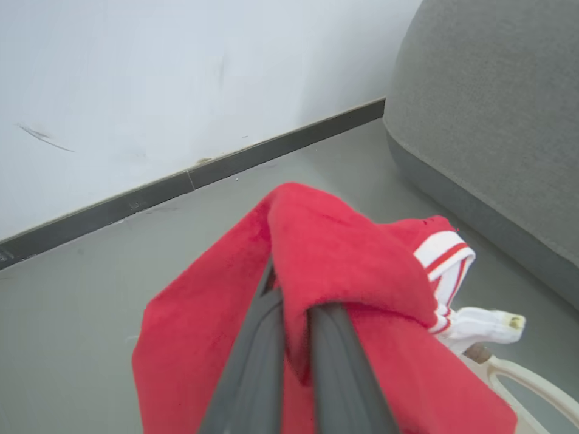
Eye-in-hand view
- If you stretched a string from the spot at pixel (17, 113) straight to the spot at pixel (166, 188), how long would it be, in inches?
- About 9.1 inches.
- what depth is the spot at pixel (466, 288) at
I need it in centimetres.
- That's 41.7 centimetres.
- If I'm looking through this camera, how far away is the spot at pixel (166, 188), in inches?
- Depth: 21.9 inches.
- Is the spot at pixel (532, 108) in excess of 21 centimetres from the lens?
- yes
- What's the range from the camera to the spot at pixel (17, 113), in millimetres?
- Roughly 376 millimetres from the viewpoint.
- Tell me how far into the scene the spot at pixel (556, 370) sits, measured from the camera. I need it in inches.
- Depth: 13.8 inches.
